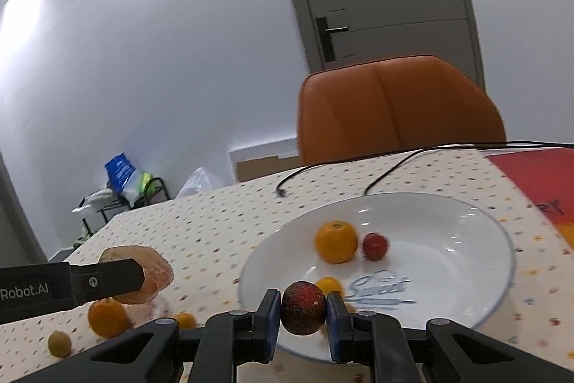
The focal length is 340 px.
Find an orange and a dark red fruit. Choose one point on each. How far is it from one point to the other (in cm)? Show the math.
Orange: at (335, 241), depth ≈ 29.6 cm
Dark red fruit: at (302, 303), depth ≈ 12.7 cm
Difference in the image plane ≈ 2.9 cm
Depth difference = 29.6 - 12.7 = 16.9 cm
Total distance = √(difference in the image plane² + depth difference²) = √(2.9² + 16.9²) = 17.1 cm
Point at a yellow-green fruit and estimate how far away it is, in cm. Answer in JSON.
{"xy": [59, 342], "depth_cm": 25.4}
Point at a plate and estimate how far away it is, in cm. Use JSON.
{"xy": [446, 264], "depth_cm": 26.3}
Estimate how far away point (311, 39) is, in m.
1.532
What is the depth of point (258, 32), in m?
1.539
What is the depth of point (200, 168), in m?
1.820
